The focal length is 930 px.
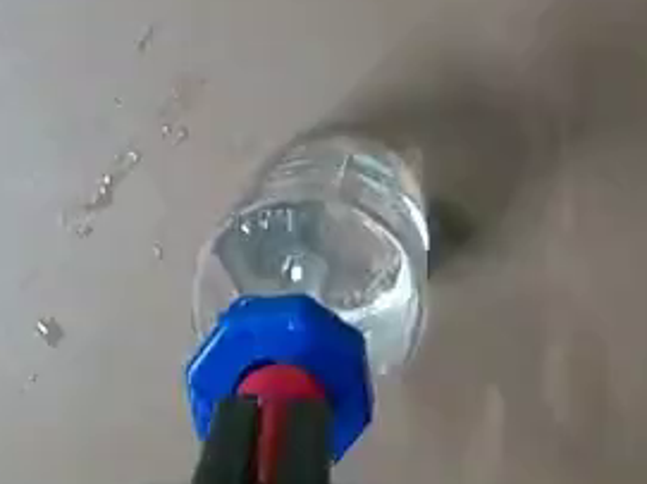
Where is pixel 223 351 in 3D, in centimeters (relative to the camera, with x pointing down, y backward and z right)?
(2.0, -17.4, -1.8)

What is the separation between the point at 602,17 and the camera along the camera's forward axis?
251 millimetres

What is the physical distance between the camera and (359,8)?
0.841 ft

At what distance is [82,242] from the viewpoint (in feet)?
0.95

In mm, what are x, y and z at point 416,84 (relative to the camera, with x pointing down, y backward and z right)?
(-45, -262, 27)

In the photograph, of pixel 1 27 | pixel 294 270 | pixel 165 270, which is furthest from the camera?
pixel 165 270

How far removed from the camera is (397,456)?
305 millimetres

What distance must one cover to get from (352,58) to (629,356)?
124mm

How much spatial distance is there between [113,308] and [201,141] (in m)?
0.06

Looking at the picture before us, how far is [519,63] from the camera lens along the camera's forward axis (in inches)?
10.15

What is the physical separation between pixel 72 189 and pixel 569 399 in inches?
6.52

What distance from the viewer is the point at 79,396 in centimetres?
30.8

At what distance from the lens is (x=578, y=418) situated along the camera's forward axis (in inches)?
11.60

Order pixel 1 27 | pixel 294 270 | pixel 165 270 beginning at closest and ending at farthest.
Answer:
pixel 294 270 → pixel 1 27 → pixel 165 270

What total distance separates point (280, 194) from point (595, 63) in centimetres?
10.0

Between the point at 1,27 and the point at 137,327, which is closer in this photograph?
the point at 1,27

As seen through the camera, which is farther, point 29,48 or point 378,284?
point 29,48

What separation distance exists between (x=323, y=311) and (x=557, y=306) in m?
0.13

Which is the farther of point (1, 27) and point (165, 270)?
point (165, 270)

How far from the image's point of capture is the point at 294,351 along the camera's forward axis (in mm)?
170

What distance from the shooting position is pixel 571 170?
0.27 metres

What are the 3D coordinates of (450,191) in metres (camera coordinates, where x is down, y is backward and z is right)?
(-0.015, -0.273, 0.037)

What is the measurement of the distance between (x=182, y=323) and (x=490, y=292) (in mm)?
96
